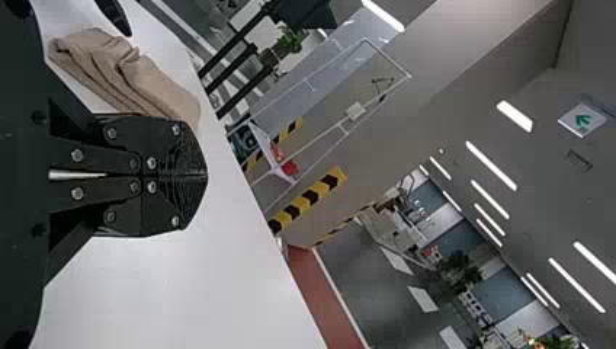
[request] Is the spot at pixel x=507, y=119 or the spot at pixel x=449, y=271 the nearer one?
[reply] the spot at pixel x=507, y=119
[request] Is the spot at pixel x=467, y=229 or the spot at pixel x=308, y=38 the nearer one?
[reply] the spot at pixel x=308, y=38
[request] Is the spot at pixel x=298, y=307 or the spot at pixel x=590, y=125 the nearer one?
[reply] the spot at pixel x=298, y=307
[request] Along the viewing direction, how far away is the spot at pixel x=176, y=269, in m?
[reply] about 0.35 m
